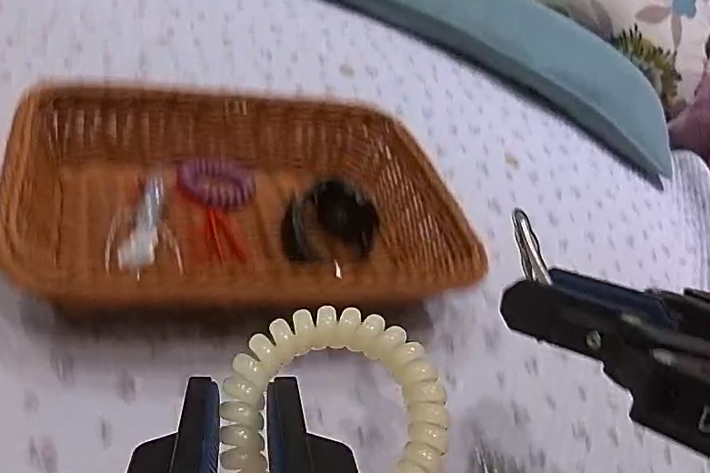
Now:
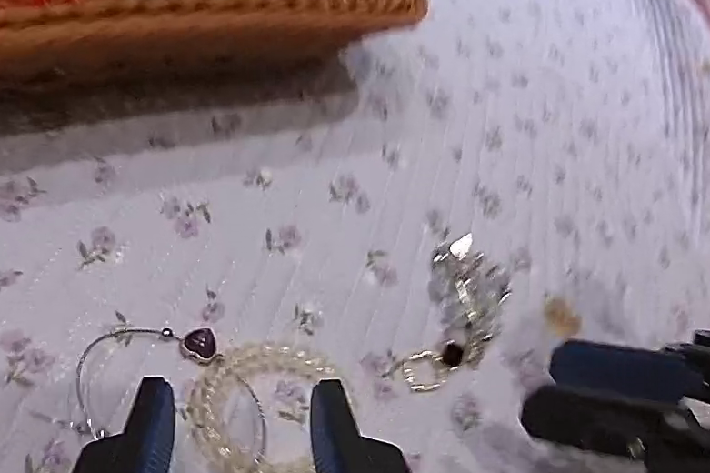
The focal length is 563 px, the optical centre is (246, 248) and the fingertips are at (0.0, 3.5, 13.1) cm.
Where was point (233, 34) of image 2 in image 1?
[350, 298]
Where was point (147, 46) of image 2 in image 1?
[292, 302]
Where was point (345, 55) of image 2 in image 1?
[428, 300]
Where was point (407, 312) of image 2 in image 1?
out of view
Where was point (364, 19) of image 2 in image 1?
[442, 283]
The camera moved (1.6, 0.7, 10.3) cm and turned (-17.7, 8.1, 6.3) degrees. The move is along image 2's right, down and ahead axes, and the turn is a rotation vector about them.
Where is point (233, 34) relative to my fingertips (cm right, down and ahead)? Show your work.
Match in image 1: (350, 298)
Lens distortion: too large to triangulate
Estimated depth ≈ 18.9 cm
Right of the camera ≈ -0.5 cm
Down from the camera ≈ -7.6 cm
From the fingertips = (right, down, depth) - fingertips = (-0.5, -7.6, 18.9) - (0.0, 3.5, 13.1) = (-0.5, -11.1, 5.8) cm
Between the fingers? no
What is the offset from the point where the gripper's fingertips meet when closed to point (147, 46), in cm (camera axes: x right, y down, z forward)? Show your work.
Match in image 1: (292, 302)
Lens distortion: too large to triangulate
Estimated depth ≈ 19.6 cm
Right of the camera ≈ -3.6 cm
Down from the camera ≈ -7.4 cm
From the fingertips = (right, down, depth) - fingertips = (-3.6, -7.4, 19.6) - (0.0, 3.5, 13.1) = (-3.6, -10.9, 6.5) cm
Between the fingers? no
